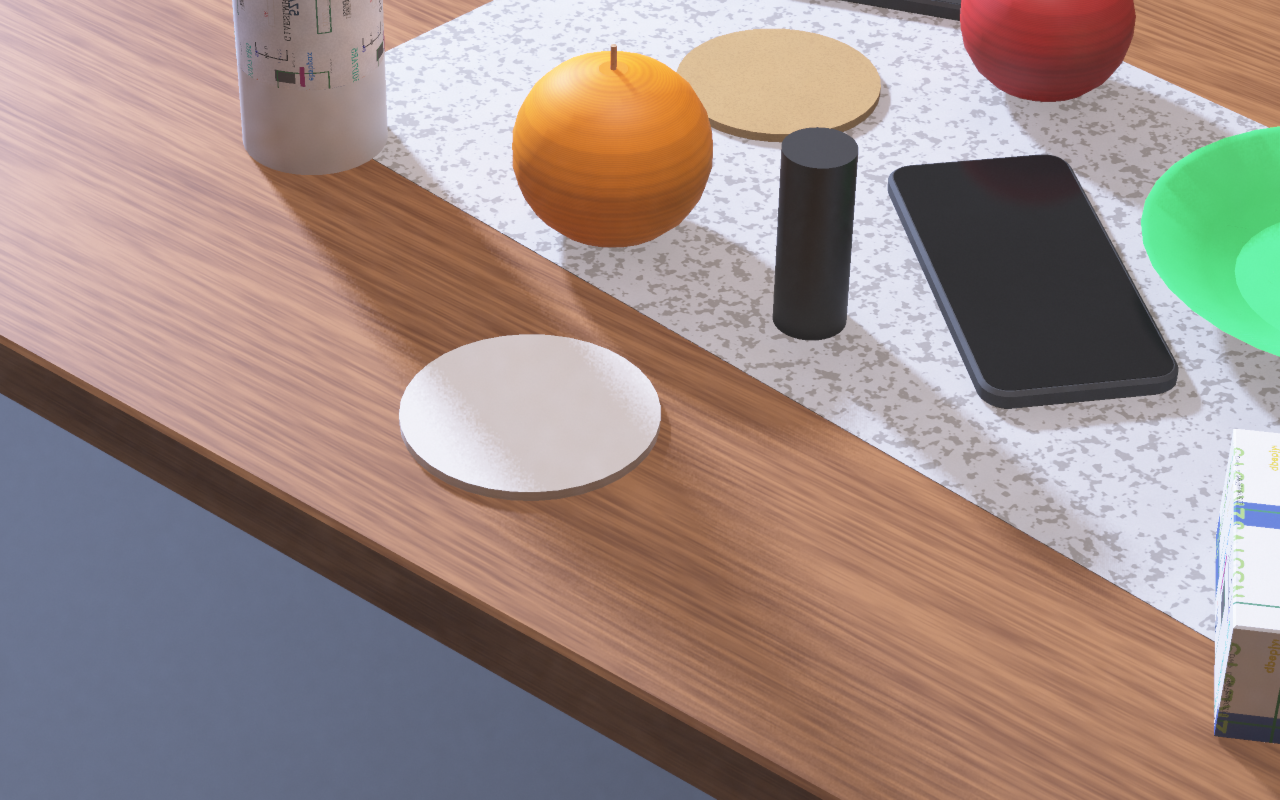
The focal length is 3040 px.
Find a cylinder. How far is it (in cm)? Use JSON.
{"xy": [814, 232], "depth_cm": 111.8}
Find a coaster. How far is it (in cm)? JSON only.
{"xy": [781, 83], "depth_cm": 129.0}
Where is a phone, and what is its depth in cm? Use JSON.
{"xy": [1030, 282], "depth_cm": 116.6}
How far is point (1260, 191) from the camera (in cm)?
121.6
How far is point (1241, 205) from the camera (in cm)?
121.0
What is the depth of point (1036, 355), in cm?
112.8
